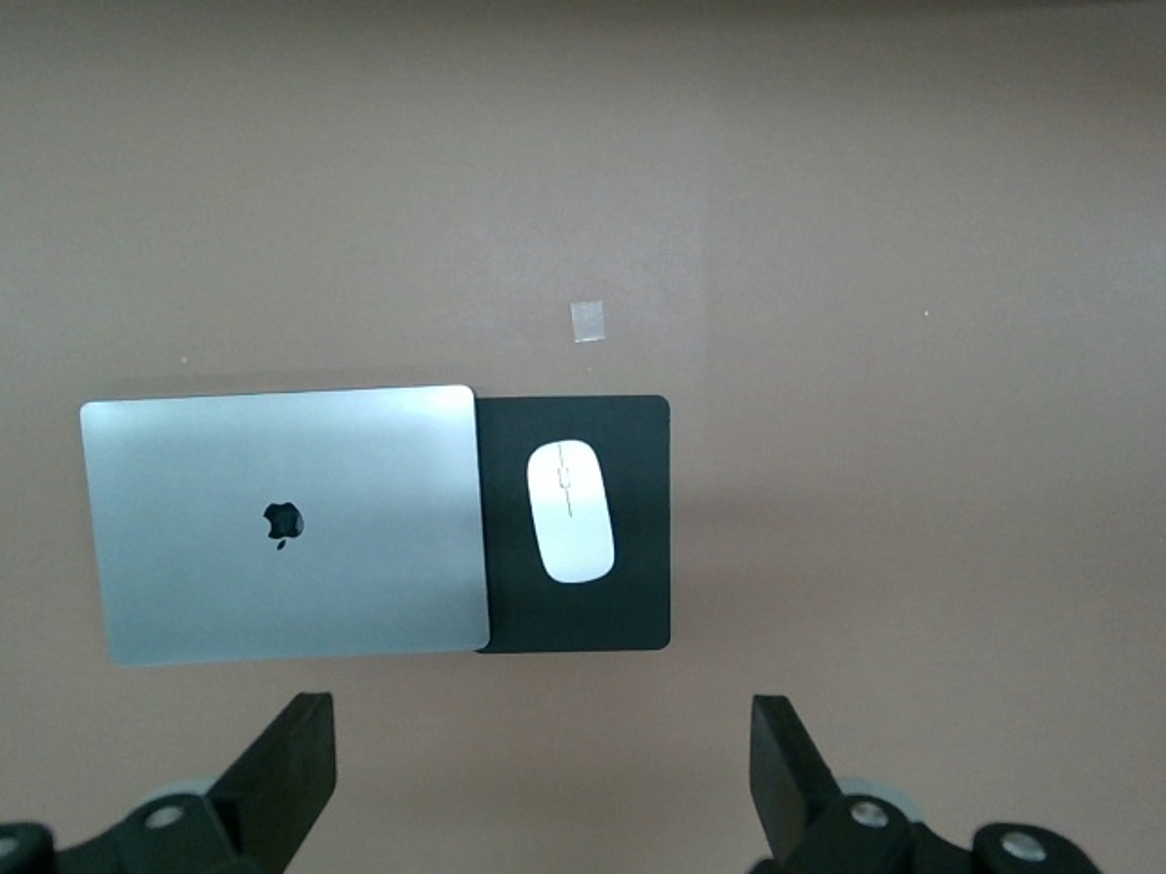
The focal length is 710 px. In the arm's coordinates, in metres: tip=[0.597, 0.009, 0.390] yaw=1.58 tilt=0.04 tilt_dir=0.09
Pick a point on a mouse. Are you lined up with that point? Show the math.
Mouse: at (565, 477)
Spot straight below the gripper: (574, 462)
Gap right in the picture ≈ -0.007 m
Gap up in the picture ≈ -0.011 m
Picture right, in the arm's axes = (cos(yaw), sin(yaw)) = (cos(1.58), sin(1.58)) = (-0.009, 1.000)
Picture up, in the arm's axes = (-sin(yaw), cos(yaw)) = (-1.000, -0.009)
Move = gap right * picture right + gap up * picture up = -0.007 * (-0.009, 1.000) + (-0.011) * (-1.000, -0.009) = (0.011, -0.007) m
New position = tip + move = (0.597, 0.009) + (0.011, -0.007) = (0.608, 0.002) m
Distance to move = sqrt(0.011^2 + (-0.007)^2) = 0.013 m
Lined up (within 0.02 m)? 0.013 < 0.02, so yes
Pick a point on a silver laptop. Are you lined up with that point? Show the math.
Silver laptop: at (301, 523)
Spot straight below the gripper: (574, 462)
Gap right in the picture ≈ -0.212 m
Gap up in the picture ≈ -0.042 m
Picture right, in the arm's axes = (cos(yaw), sin(yaw)) = (cos(1.58), sin(1.58)) = (-0.009, 1.000)
Picture up, in the arm's axes = (-sin(yaw), cos(yaw)) = (-1.000, -0.009)
Move = gap right * picture right + gap up * picture up = -0.212 * (-0.009, 1.000) + (-0.042) * (-1.000, -0.009) = (0.044, -0.212) m
New position = tip + move = (0.597, 0.009) + (0.044, -0.212) = (0.641, -0.203) m
Distance to move = sqrt(0.044^2 + (-0.212)^2) = 0.217 m
Lined up (within 0.02 m)? 0.217 >= 0.02, so no
